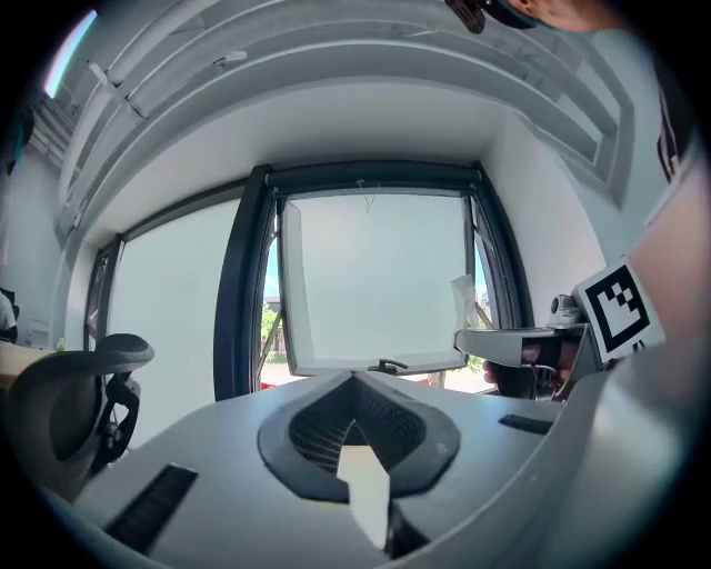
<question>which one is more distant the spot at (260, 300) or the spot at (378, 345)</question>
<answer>The spot at (378, 345)</answer>
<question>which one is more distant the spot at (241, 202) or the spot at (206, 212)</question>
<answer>The spot at (206, 212)</answer>
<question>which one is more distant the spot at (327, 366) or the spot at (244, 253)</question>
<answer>The spot at (327, 366)</answer>
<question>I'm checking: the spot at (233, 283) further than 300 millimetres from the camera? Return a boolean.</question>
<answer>True</answer>
